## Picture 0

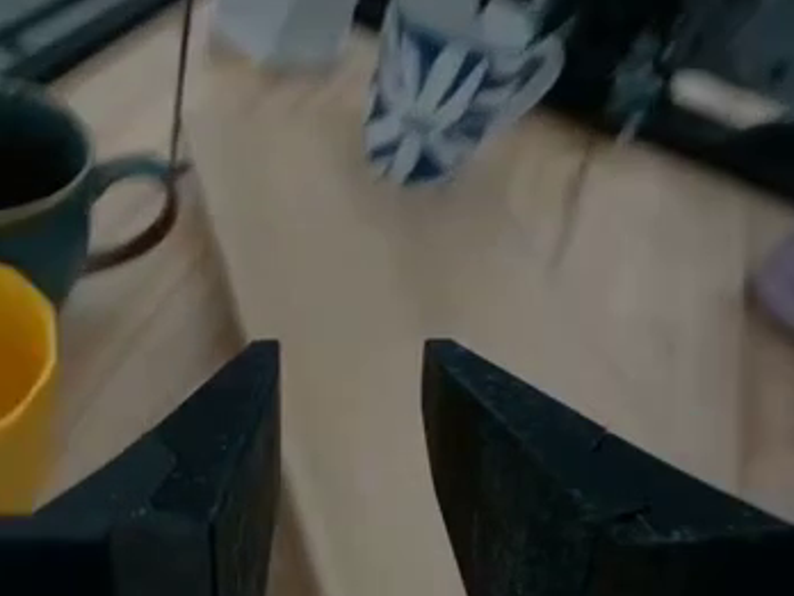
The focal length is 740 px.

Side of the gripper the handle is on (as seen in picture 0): left
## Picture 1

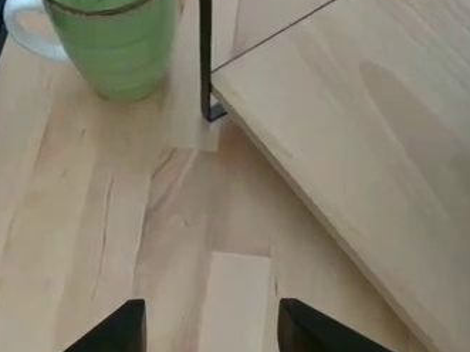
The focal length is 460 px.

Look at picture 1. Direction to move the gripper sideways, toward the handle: left.
